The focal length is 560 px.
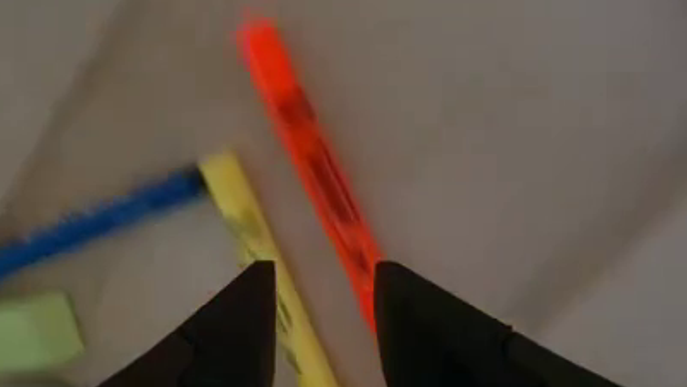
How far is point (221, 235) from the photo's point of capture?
0.144 meters

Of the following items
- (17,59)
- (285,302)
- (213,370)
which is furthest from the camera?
(285,302)

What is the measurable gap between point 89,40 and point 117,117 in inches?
0.74

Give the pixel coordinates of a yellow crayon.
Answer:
[252,249]

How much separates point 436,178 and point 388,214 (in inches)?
0.59

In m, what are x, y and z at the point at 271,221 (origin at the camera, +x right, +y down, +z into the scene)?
(-0.019, 0.007, 0.143)

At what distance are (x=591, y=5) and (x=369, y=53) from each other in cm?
5.0

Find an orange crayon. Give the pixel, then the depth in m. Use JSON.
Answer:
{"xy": [304, 146], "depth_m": 0.131}

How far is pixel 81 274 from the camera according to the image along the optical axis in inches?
5.67

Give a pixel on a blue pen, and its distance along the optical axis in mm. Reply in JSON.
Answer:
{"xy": [64, 235], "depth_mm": 134}

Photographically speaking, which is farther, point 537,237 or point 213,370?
point 537,237

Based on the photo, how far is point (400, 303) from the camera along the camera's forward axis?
0.087m

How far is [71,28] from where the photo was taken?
0.121m

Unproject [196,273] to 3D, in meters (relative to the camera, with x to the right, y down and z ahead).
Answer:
(-0.040, 0.022, 0.147)

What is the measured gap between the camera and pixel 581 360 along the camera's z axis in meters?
0.168

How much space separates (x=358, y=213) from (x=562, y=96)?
56 millimetres

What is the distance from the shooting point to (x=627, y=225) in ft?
0.500

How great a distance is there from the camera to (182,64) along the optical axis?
0.414 feet

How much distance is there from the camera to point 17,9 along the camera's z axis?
0.118m

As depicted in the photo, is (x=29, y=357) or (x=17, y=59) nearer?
(x=17, y=59)
